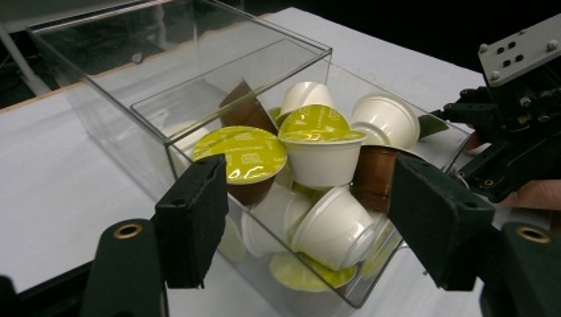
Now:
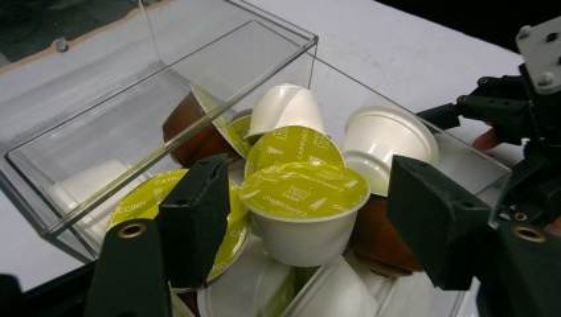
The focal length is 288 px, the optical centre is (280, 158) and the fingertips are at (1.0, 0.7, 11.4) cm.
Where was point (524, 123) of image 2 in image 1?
[494, 120]
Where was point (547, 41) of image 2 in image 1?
[497, 53]
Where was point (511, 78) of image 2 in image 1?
[484, 88]
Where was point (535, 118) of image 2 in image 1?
[499, 113]
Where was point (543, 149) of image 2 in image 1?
[505, 135]
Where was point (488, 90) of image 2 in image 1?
[468, 99]
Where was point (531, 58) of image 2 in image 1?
[487, 65]
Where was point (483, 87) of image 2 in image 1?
[464, 97]
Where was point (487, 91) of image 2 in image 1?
[467, 100]
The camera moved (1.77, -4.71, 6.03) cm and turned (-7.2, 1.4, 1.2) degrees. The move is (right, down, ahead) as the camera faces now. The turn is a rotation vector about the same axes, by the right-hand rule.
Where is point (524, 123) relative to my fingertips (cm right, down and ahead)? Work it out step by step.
Match in image 1: (494, 120)
Lens distortion: small
Corrected for the turn = (494, 120) rotated by (7.2, -1.4, -1.2) degrees = (487, 79)
Parallax in y = 79 - 123 = -44 px
Pixels from centre = 79 - 158 = -79 px
Depth = (focal length × move down - pixels from centre × move ahead) / parallax = (288 × (-4.71) - (-79) × 6.03) / (-44) = (-1356.48 - (-476.37)) / (-44) = -880.11 / (-44) = 20.0 cm
Right of the camera ≈ 17.1 cm
Down from the camera ≈ -2.5 cm
From the fingertips = (right, down, depth) - fingertips = (17.1, -2.5, 20.0) - (1.0, 0.7, 11.4) = (16.1, -3.2, 8.6) cm
Is that point where the fingertips would close? no
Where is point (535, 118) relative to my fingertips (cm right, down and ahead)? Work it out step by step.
Match in image 1: (499, 113)
Lens distortion: small
Corrected for the turn = (499, 113) rotated by (7.2, -1.4, -1.2) degrees = (493, 72)
Parallax in y = 72 - 118 = -46 px
Pixels from centre = 72 - 158 = -86 px
Depth = (focal length × move down - pixels from centre × move ahead) / parallax = (288 × (-4.71) - (-86) × 6.03) / (-46) = (-1356.48 - (-518.58)) / (-46) = -837.9 / (-46) = 18.2 cm
Right of the camera = (x - centre x) × depth / focal length = (535 - 280) × 18.2 / 288 = 16.1 cm
Down from the camera = (y - centre y) × depth / focal length = (118 - 158) × 18.2 / 288 = -2.5 cm
From the fingertips = (right, down, depth) - fingertips = (16.1, -2.5, 18.2) - (1.0, 0.7, 11.4) = (15.1, -3.2, 6.8) cm
Is that point where the fingertips would close? no
